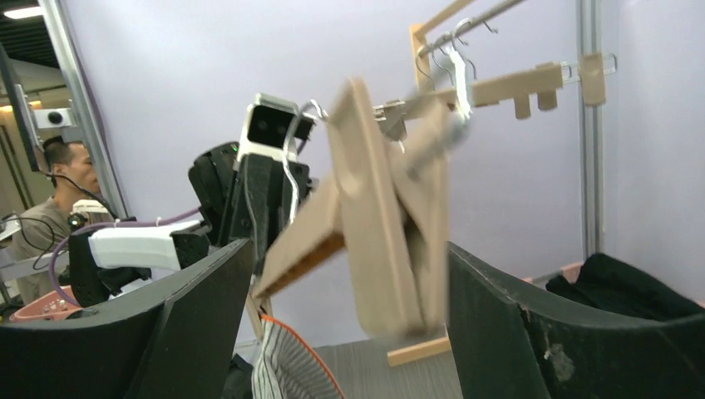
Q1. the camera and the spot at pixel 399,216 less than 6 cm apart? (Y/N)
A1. N

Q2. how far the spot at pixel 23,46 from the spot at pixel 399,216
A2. about 5841 mm

